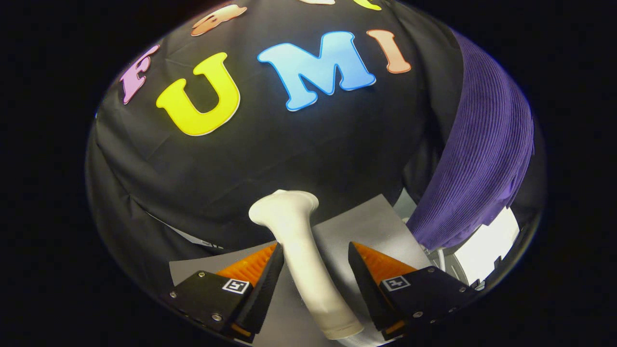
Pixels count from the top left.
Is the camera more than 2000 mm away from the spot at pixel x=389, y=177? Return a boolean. false
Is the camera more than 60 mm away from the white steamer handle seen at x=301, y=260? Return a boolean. true
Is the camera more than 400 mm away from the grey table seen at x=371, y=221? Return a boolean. false
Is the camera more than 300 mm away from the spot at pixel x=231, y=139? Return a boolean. true
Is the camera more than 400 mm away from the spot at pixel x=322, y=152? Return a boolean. true
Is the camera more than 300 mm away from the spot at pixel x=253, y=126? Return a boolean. true
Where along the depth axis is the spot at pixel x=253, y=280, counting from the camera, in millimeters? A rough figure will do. approximately 79 mm
